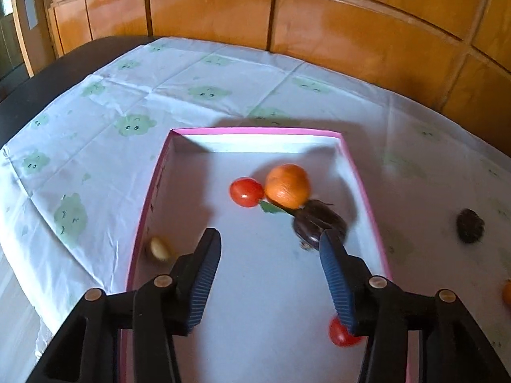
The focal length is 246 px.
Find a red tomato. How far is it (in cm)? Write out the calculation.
Location: (245, 192)
Opposite edges: (234, 180), (259, 204)
Apparent size = √((259 − 234)² + (204 − 180)²) = 35 px
Actual size ≈ 2.9 cm
Depth = focal length × actual size / apparent size = 246 × 2.9 / 35 = 20.4 cm
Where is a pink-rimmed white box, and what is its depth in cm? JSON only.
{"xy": [362, 194], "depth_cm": 20.7}
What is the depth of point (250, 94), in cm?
34.7
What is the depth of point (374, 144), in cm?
30.3
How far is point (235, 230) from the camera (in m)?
0.202
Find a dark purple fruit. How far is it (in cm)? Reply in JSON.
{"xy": [317, 224], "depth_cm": 17.7}
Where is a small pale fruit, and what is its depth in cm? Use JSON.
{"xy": [159, 248], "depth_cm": 16.1}
